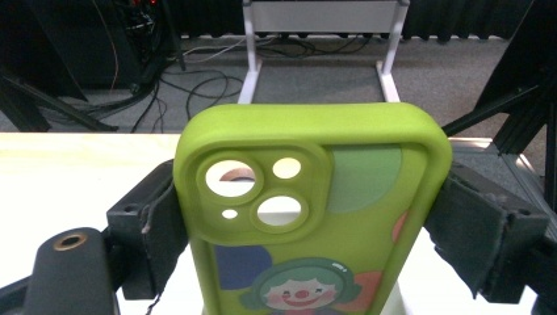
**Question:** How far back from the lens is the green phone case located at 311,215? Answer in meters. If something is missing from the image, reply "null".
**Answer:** 0.081m.

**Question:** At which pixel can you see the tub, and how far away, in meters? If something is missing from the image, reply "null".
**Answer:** null

